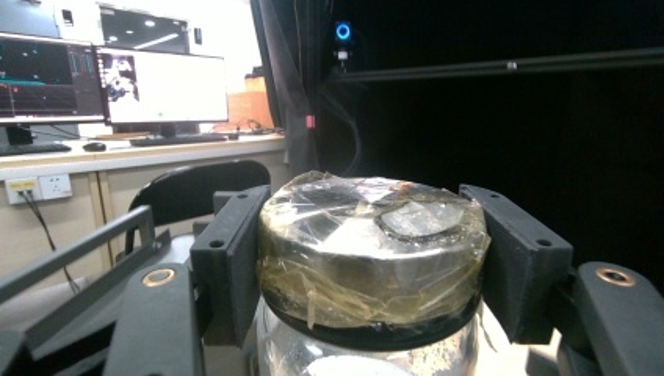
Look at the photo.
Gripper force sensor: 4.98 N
- Can you tell how much farther the camera is from the desk at <191, 152> than from the lid at <371, 235>?
- 151 cm, approximately.
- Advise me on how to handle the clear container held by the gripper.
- Grip it firmly but gently around its sides and keep it upright, since it may be breakable.
- Work out how far the surface at <312, 68> is from the camera's viewpoint.
- Its depth is about 159 cm.
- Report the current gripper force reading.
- The gripper force sensor reads 4.98 N.
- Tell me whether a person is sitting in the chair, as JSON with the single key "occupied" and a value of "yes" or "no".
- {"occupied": "no"}
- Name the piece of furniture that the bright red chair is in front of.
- The chair is black; it's by a desk.
